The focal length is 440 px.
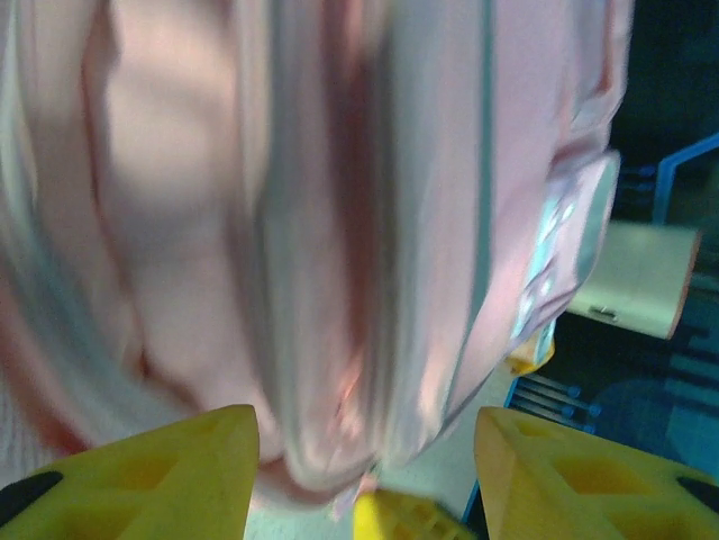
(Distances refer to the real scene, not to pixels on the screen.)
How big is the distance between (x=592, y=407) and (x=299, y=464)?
74.8 centimetres

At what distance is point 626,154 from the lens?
0.606 meters

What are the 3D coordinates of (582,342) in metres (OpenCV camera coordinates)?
(0.419, 0.137, 0.817)

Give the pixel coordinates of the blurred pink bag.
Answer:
(281,225)

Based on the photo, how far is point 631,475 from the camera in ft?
0.210

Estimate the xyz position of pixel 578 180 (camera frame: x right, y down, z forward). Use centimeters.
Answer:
(14.8, -6.0, 29.4)

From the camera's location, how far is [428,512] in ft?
0.772

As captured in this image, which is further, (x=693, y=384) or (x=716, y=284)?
(x=693, y=384)

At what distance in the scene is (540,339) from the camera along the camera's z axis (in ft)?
1.950

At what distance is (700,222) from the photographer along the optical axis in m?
0.646

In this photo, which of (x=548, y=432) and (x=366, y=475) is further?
(x=366, y=475)

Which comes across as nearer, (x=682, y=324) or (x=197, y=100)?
(x=197, y=100)

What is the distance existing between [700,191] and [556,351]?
0.361 m

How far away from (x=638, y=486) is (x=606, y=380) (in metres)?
0.832

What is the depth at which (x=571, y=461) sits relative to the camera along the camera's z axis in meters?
0.069

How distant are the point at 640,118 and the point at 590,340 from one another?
0.426 metres

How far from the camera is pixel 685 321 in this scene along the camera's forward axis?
75.7 cm

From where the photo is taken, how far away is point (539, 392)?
2.663ft
